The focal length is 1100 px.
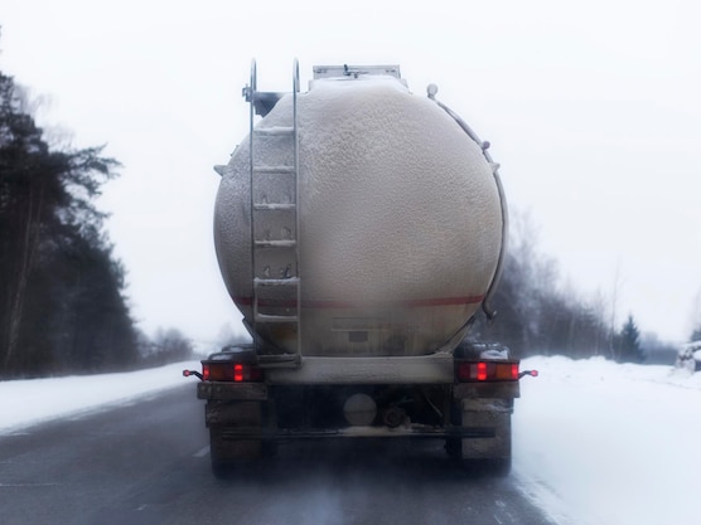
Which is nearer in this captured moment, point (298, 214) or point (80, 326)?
point (298, 214)

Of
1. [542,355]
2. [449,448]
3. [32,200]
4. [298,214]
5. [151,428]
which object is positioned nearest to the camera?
[298,214]

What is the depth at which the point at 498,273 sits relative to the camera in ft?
36.1

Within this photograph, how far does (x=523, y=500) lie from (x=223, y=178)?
4140mm

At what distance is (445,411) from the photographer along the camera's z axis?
10804 mm

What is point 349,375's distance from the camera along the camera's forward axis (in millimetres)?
10173

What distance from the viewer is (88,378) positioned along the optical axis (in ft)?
128

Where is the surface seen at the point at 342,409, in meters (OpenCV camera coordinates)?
(-0.08, 1.44, 10.77)

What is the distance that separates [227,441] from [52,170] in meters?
35.0

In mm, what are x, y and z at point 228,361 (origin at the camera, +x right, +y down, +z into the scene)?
(-1179, 965, 10679)

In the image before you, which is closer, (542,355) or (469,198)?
(469,198)

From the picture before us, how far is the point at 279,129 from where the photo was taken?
10.2 m

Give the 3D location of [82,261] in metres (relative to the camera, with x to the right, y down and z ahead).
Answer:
(-10.97, -0.05, 45.03)

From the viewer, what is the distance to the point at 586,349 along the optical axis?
64.1 m

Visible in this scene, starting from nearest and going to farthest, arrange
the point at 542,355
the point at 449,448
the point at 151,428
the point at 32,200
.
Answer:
the point at 449,448, the point at 151,428, the point at 32,200, the point at 542,355

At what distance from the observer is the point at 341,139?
1012 centimetres

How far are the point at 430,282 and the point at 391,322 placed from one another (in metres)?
0.54

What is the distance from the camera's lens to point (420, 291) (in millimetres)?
10237

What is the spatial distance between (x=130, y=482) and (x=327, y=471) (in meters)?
2.19

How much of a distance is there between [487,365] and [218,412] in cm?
265

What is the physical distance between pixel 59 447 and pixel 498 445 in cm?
641

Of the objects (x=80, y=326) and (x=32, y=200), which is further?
(x=80, y=326)

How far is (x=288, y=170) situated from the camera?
9969 mm
